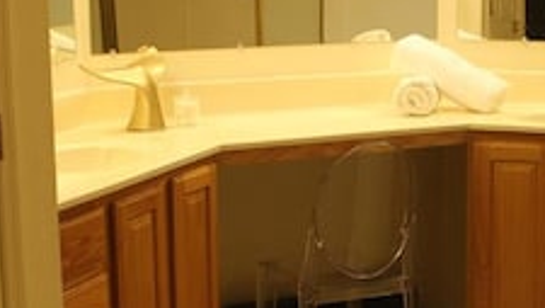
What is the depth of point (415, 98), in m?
3.885
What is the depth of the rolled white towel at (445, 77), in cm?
392.4
